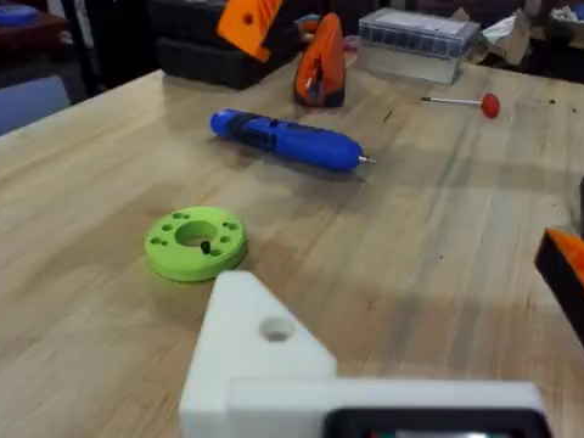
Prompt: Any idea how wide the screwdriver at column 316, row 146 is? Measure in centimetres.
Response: I'd put it at 4.1 cm.

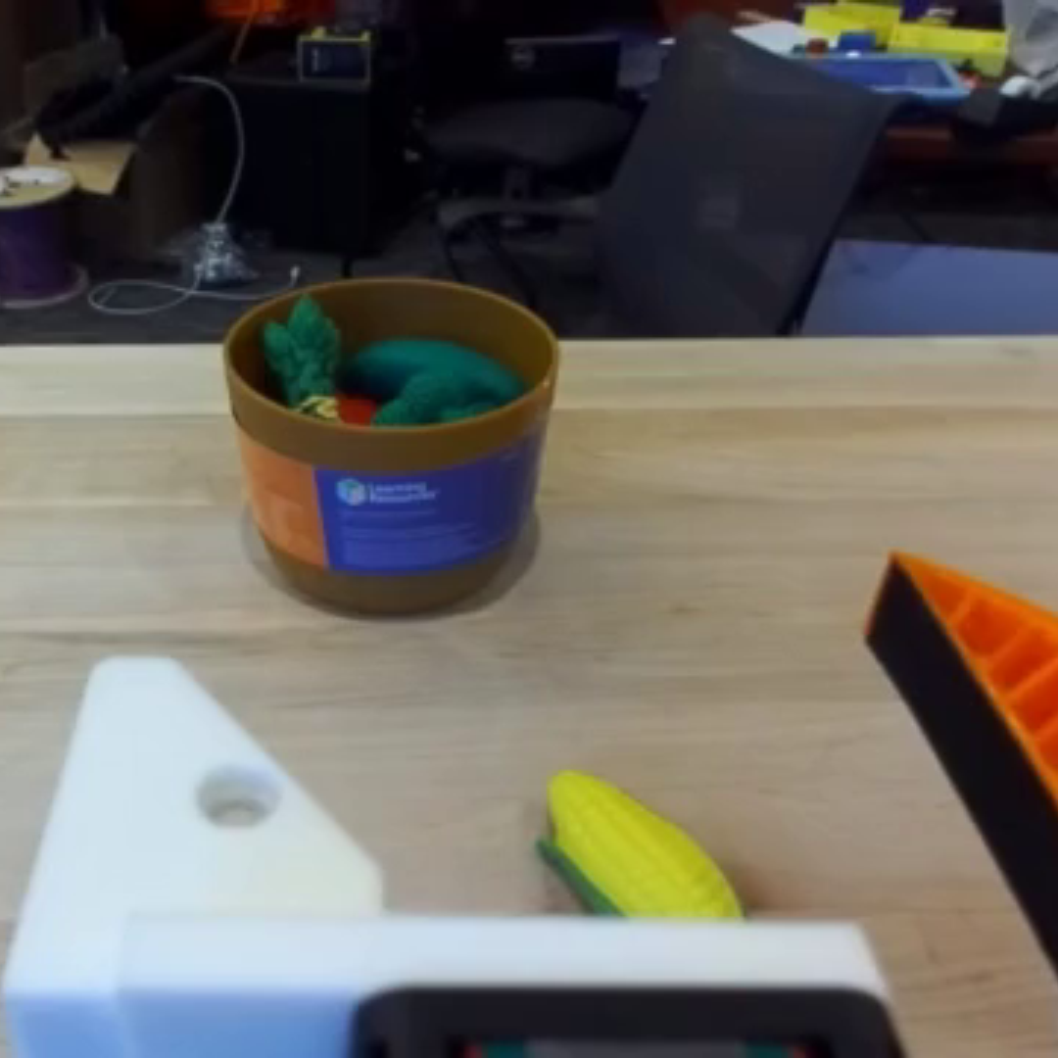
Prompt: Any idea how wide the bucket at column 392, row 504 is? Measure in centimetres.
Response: I'd put it at 11.9 cm.

